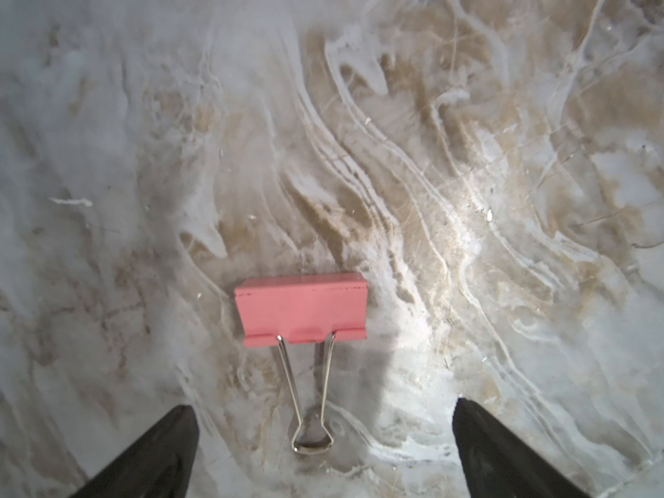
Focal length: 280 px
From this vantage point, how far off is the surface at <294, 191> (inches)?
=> 4.7 in
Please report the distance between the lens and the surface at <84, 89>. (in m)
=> 0.113 m
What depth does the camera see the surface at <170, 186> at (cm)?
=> 11.7 cm
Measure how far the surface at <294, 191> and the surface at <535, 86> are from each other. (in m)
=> 0.110 m
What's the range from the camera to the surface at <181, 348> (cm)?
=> 12.1 cm
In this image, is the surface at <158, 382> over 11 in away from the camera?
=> no
